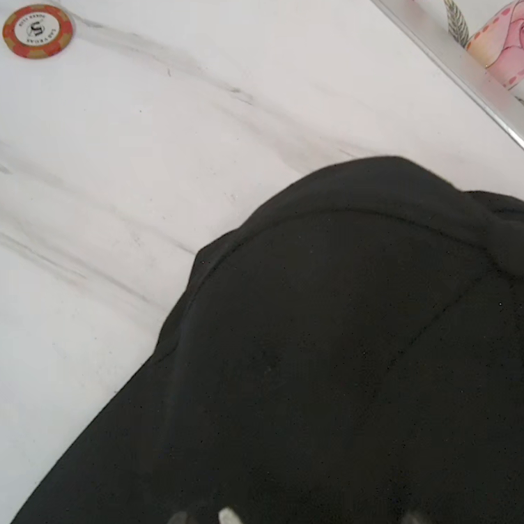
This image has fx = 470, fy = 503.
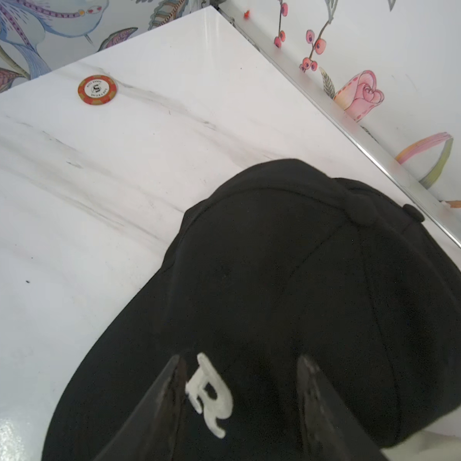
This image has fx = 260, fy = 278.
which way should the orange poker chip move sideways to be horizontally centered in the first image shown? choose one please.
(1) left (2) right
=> 2
